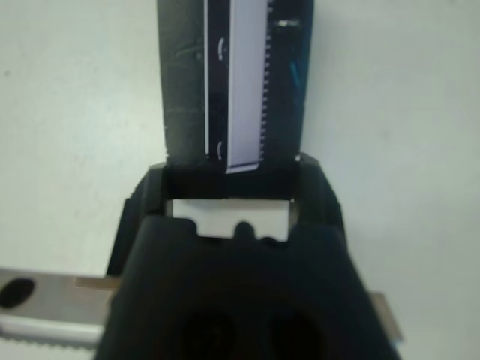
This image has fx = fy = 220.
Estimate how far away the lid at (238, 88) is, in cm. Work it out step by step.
Physical size ≈ 5.7 cm
Edge pixels: (162, 88), (305, 88)
Size in the image = 305 - 162 = 143 px
Distance from the camera = focal length · physical size / size in the image = 220 · 5.7 / 143 = 8.8 cm
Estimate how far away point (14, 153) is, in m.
0.137
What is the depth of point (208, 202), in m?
0.126
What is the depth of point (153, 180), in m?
0.087
